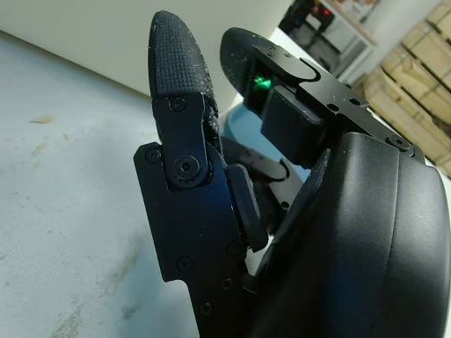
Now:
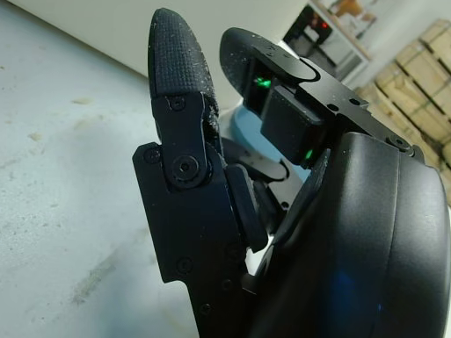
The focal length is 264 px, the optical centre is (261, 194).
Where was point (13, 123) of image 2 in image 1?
out of view
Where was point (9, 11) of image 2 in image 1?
out of view
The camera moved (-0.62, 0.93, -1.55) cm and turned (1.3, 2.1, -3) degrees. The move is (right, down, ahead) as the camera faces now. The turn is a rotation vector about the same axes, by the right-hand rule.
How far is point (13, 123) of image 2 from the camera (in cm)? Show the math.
In image 1: out of view, so can't triangulate
Depth by eye ≈ 10.0 cm
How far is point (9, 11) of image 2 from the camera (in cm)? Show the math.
In image 1: out of view, so can't triangulate
Depth by eye ≈ 13.0 cm
